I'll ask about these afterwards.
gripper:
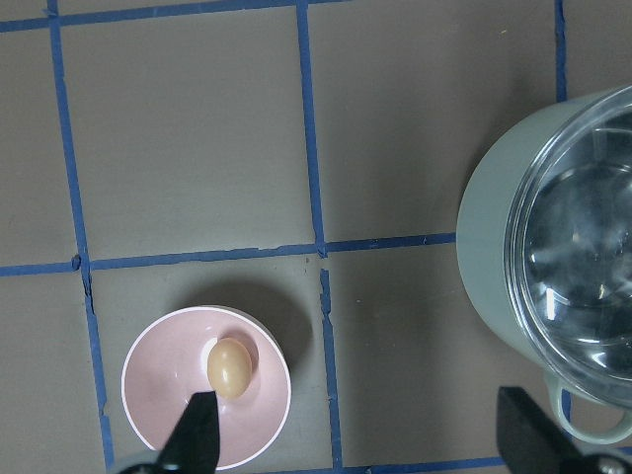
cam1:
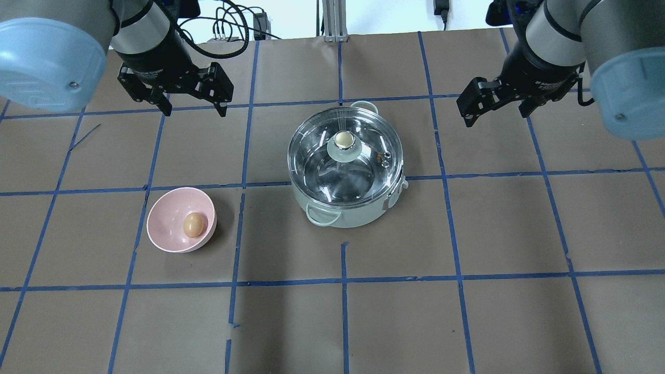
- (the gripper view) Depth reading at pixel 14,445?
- The distance between the lens and pixel 14,445 is 48.1 centimeters.
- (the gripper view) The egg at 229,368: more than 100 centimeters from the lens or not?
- No.
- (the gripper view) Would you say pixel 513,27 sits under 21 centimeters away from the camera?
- No.
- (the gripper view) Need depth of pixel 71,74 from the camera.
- The estimated depth of pixel 71,74 from the camera is 44.3 centimeters.
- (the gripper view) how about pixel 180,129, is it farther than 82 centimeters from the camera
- No.
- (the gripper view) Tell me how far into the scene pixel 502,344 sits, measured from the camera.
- From where the picture was taken, pixel 502,344 is about 46.3 centimeters away.
